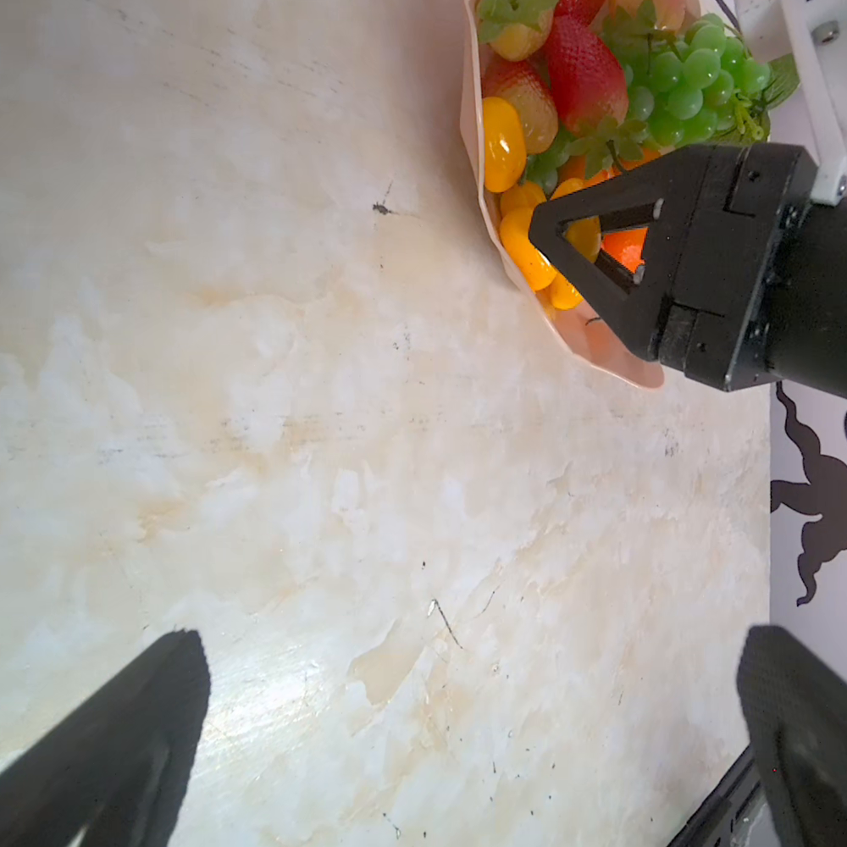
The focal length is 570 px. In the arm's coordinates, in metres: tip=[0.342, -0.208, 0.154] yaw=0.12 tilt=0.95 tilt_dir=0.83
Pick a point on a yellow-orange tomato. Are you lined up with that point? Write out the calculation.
Yellow-orange tomato: pixel (501, 123)
Going straight down, the gripper lands at: (164, 534)
Error right in the image: about 0.117 m
Error up in the image: about 0.156 m
Image right, in the arm's axes = (cos(yaw), sin(yaw)) = (cos(0.12), sin(0.12)) = (0.993, 0.120)
Image up, in the arm's axes = (-sin(yaw), cos(yaw)) = (-0.120, 0.993)
Move = error right * image right + error up * image up = 0.117 * (0.993, 0.120) + 0.156 * (-0.120, 0.993) = (0.097, 0.169) m
New position = tip + move = (0.342, -0.208) + (0.097, 0.169) = (0.439, -0.039) m
Distance to move = sqrt(0.097^2 + 0.169^2) = 0.195 m
Lined up (within 0.02 m)? 0.195 >= 0.02, so no
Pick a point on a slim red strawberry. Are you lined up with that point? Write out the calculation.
Slim red strawberry: pixel (587, 74)
Going straight down, the gripper lands at: (164, 534)
Error right in the image: about 0.160 m
Error up in the image: about 0.188 m
Image right, in the arm's axes = (cos(yaw), sin(yaw)) = (cos(0.12), sin(0.12)) = (0.993, 0.120)
Image up, in the arm's axes = (-sin(yaw), cos(yaw)) = (-0.120, 0.993)
Move = error right * image right + error up * image up = 0.160 * (0.993, 0.120) + 0.188 * (-0.120, 0.993) = (0.136, 0.206) m
New position = tip + move = (0.342, -0.208) + (0.136, 0.206) = (0.478, -0.002) m
Distance to move = sqrt(0.136^2 + 0.206^2) = 0.247 m
Lined up (within 0.02 m)? 0.247 >= 0.02, so no
